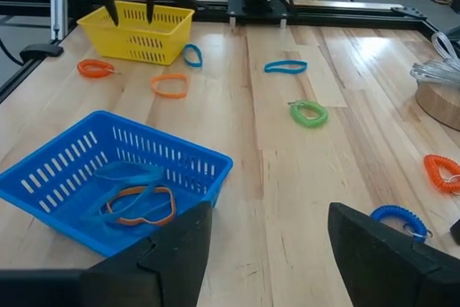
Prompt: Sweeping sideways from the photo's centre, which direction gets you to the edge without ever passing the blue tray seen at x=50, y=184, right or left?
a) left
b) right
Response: b)

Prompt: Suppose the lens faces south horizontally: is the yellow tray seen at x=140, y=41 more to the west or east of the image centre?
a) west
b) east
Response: b)

